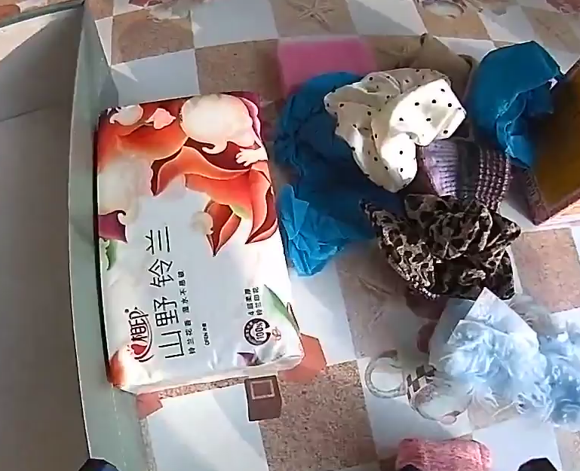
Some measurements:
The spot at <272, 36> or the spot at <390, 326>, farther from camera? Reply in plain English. I'd go with the spot at <272, 36>.
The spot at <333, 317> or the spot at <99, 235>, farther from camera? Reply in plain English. I'd go with the spot at <333, 317>.
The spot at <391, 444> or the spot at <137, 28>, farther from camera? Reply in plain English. I'd go with the spot at <137, 28>.
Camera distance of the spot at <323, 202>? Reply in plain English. Somewhere near 290 millimeters.
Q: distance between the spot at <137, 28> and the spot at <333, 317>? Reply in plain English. About 283 millimeters.
